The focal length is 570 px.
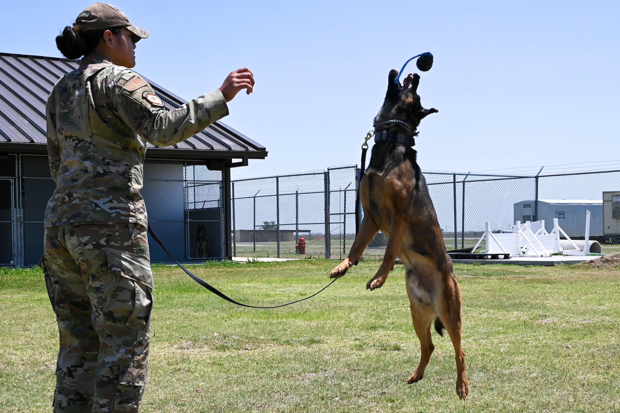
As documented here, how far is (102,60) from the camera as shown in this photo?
2.76 metres

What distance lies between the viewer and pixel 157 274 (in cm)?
1322

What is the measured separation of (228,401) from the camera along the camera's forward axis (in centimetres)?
402

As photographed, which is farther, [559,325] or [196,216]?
[196,216]

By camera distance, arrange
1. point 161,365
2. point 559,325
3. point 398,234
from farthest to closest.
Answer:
point 559,325
point 161,365
point 398,234

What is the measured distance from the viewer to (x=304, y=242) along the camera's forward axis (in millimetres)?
20532

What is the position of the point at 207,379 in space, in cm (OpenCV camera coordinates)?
(-82, 137, 456)

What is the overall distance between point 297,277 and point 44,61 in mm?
13778

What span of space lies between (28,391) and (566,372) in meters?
4.12

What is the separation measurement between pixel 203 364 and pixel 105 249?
2.77m

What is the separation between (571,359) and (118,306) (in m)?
4.11

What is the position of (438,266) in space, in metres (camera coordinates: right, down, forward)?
(0.89, 0.41, 3.96)

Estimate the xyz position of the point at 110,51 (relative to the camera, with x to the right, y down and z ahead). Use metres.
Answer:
(-0.96, -0.75, 2.79)

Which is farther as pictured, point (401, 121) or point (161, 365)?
point (161, 365)

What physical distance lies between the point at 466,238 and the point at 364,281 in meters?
10.9

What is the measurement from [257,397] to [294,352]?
1.35 meters

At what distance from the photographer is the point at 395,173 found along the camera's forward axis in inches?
150

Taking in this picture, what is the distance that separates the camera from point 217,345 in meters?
5.74

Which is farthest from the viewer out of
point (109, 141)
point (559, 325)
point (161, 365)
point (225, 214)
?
point (225, 214)

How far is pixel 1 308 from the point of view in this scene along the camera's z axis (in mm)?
8128

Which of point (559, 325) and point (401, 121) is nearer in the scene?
point (401, 121)

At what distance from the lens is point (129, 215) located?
2.60 meters

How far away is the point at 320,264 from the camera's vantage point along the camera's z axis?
15.7 metres
